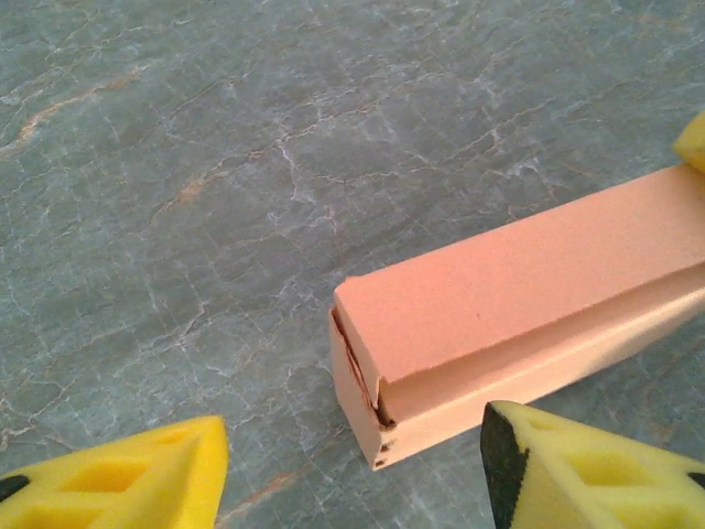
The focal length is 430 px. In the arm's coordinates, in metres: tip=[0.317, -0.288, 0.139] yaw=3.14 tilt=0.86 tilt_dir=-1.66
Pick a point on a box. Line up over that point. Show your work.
Box: pixel (514, 311)
Spot straight below the gripper: (329, 440)
Gap right in the picture ≈ 0.048 m
Gap up in the picture ≈ 0.031 m
Picture right, in the arm's axes = (cos(yaw), sin(yaw)) = (cos(3.14), sin(3.14)) = (-1.000, 0.002)
Picture up, in the arm's axes = (-sin(yaw), cos(yaw)) = (-0.002, -1.000)
Move = gap right × picture right + gap up × picture up = 0.048 × (-1.000, 0.002) + 0.031 × (-0.002, -1.000) = (-0.048, -0.031) m
New position = tip + move = (0.317, -0.288) + (-0.048, -0.031) = (0.269, -0.319) m
Length of the move = √((-0.048)² + (-0.031)²) = 0.057 m
Lined up to begin with (within 0.02 m)? 0.057 ≥ 0.02, so no
